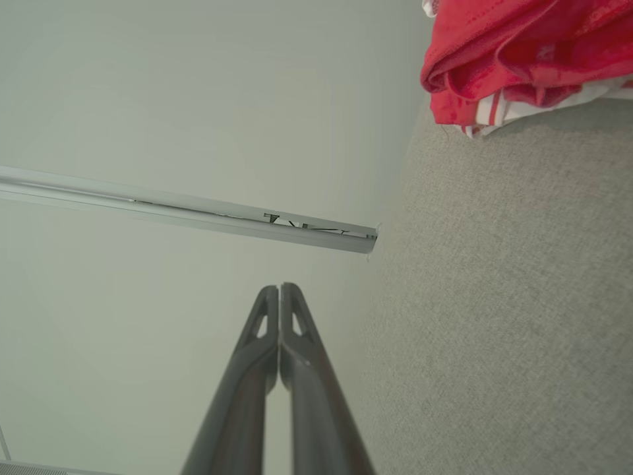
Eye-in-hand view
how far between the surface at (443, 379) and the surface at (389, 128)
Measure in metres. Around 0.577 metres
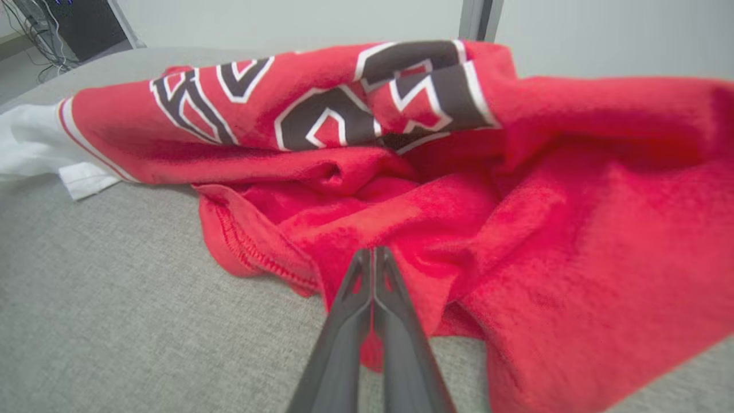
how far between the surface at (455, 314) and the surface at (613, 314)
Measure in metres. Around 0.047 metres
